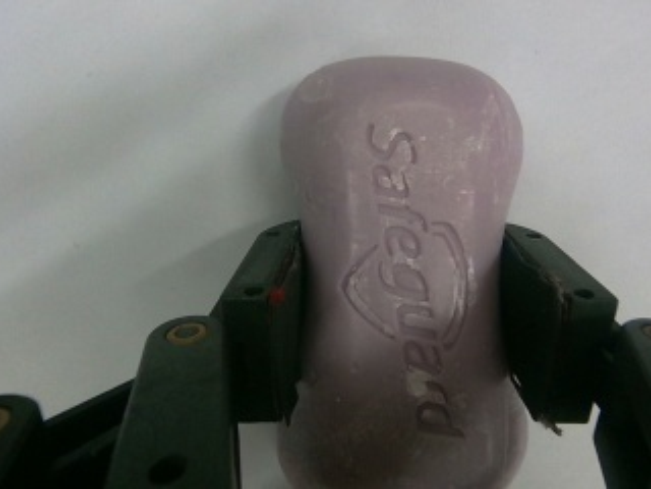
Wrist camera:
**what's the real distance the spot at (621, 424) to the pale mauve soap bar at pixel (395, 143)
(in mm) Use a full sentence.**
The 3D distance between the spot at (621, 424) and the pale mauve soap bar at pixel (395, 143) comes to 58 mm.

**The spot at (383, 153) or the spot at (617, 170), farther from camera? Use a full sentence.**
Between the spot at (383, 153) and the spot at (617, 170), the object deeper in the scene is the spot at (617, 170).

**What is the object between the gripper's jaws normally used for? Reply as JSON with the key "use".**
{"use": "washing hands and body"}

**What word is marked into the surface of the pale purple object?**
"Safeguard"

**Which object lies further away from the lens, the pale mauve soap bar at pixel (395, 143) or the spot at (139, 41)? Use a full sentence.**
Out of the pale mauve soap bar at pixel (395, 143) and the spot at (139, 41), the one further from the camera is the spot at (139, 41).

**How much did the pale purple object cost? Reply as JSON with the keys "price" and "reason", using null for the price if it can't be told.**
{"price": null, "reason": "The photo shows no price, so I can't tell what it cost."}

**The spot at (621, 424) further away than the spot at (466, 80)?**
no

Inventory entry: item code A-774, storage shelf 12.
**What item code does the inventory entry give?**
A-774

